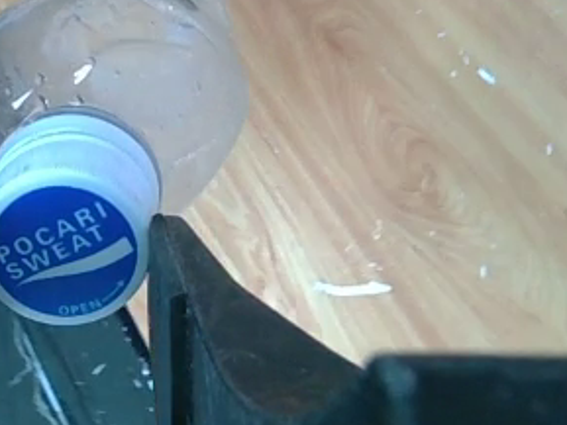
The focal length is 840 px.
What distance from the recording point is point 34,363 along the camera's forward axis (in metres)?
0.47

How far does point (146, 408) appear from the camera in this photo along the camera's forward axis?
17.27 inches

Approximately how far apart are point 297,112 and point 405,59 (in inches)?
2.18

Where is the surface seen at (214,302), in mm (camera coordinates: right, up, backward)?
(-8, -10, -99)

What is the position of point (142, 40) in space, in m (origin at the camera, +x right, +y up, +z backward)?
(-0.029, 0.036, -0.172)

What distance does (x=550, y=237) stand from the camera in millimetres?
353

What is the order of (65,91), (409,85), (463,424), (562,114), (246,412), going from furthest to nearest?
(409,85)
(562,114)
(65,91)
(246,412)
(463,424)

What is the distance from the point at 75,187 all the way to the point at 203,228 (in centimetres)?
29.7

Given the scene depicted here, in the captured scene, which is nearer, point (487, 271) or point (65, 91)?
point (65, 91)

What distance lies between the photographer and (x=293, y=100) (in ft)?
1.33

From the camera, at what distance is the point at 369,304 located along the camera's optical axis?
385 millimetres

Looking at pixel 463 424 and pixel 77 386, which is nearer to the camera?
pixel 463 424

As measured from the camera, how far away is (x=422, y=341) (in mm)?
374

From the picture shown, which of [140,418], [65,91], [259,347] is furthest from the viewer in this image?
[140,418]

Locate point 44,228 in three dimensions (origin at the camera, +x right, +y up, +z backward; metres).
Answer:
(-0.039, -0.003, -0.132)

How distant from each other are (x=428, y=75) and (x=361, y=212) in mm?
66

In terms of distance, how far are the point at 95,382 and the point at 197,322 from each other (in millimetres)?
381

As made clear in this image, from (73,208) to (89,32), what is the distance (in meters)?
0.05

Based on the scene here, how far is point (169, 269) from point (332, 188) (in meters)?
0.29

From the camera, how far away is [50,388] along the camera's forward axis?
1.531ft

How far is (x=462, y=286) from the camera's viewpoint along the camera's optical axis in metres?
0.37

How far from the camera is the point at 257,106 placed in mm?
414
